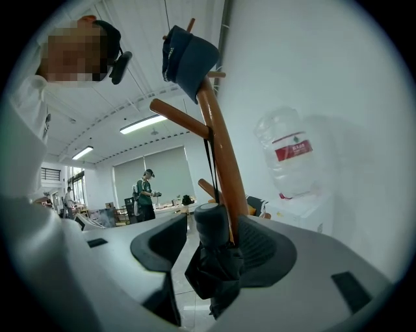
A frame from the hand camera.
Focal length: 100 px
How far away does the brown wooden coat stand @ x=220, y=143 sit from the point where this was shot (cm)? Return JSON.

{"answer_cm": 13}

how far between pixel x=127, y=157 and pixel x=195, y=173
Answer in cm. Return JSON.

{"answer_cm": 280}

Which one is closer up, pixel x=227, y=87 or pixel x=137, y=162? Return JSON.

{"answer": "pixel x=227, y=87"}

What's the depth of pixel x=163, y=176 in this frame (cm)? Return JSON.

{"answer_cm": 330}

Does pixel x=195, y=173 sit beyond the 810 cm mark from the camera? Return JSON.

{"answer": false}

